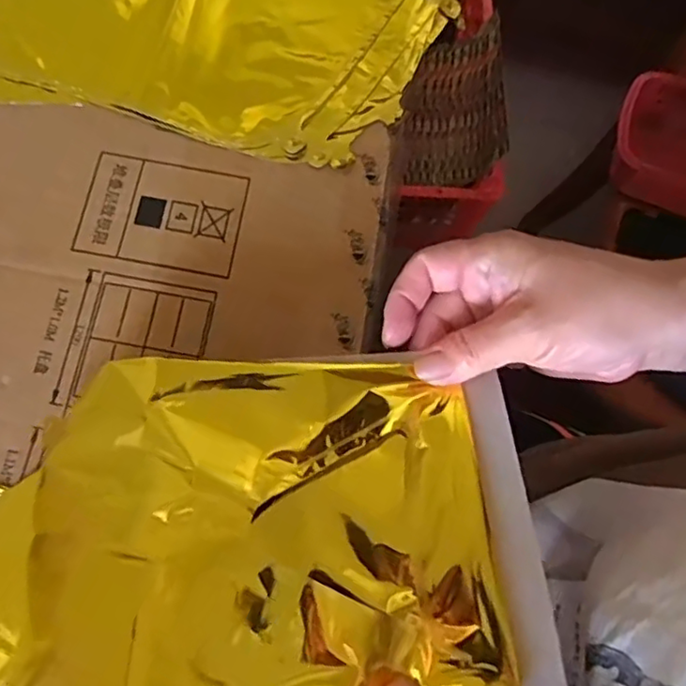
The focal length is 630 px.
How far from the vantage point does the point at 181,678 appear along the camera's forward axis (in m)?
0.230

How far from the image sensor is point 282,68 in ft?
1.287

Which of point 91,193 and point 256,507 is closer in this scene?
point 256,507

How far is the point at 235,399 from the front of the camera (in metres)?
0.274

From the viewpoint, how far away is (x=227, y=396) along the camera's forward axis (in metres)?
0.274

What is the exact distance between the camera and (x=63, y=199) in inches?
13.85

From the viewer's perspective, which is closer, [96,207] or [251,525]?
[251,525]

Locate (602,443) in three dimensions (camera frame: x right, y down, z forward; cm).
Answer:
(17.3, 6.6, 43.8)

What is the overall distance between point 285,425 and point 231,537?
0.167 feet

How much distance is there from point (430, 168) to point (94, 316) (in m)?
0.456

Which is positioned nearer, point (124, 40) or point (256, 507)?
point (256, 507)

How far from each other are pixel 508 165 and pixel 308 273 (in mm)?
1325

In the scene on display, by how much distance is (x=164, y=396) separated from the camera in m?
0.272

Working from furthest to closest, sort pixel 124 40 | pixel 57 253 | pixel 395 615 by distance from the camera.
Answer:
pixel 124 40 > pixel 57 253 > pixel 395 615

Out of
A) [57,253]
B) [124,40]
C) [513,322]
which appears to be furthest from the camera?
[124,40]

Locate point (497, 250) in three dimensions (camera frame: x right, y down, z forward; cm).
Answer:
(7.0, -4.3, 29.1)

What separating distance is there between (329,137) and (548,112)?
127.0cm

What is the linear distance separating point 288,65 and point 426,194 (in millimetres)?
299

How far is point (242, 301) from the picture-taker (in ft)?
1.147

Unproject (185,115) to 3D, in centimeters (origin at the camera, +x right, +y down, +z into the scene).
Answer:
(-9.6, -13.8, 37.1)

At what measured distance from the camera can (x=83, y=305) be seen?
0.338m

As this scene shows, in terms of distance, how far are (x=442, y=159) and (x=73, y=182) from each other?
44.2cm

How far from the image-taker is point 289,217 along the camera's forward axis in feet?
1.203
